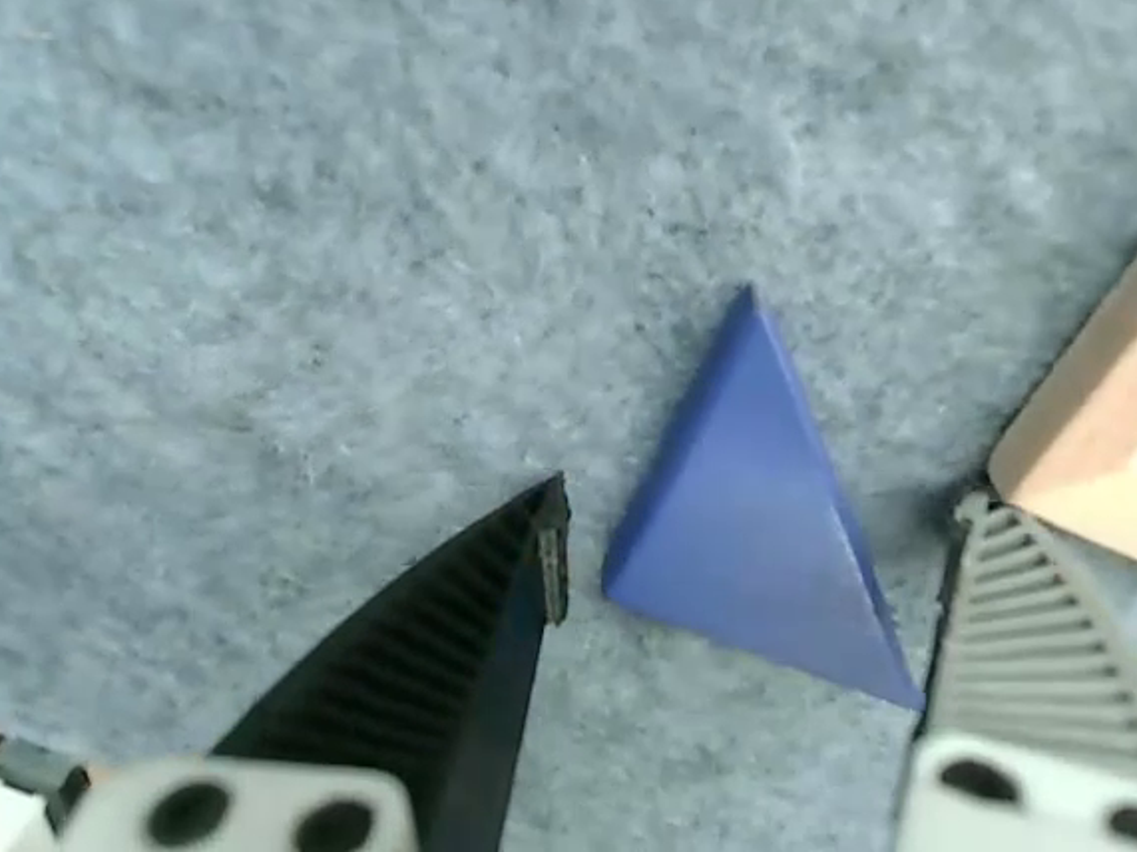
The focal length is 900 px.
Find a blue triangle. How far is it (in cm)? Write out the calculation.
Pixel: (737, 548)
Edge pixels: (604, 589), (840, 494)
Size in the image = sqrt((840 - 604)^2 + (589 - 494)^2) = 254 px
True size ≈ 3.4 cm
Distance = focal length * true size / size in the image = 900 * 3.4 / 254 = 12.0 cm
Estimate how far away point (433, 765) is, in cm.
8.2
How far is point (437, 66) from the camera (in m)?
0.098
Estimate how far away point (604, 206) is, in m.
0.104
